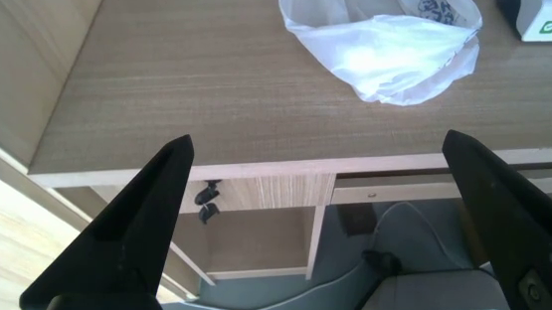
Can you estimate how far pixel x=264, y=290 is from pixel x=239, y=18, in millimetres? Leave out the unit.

705

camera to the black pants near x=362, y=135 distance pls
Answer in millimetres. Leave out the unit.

Not in the image.

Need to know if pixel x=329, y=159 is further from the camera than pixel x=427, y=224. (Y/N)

N.

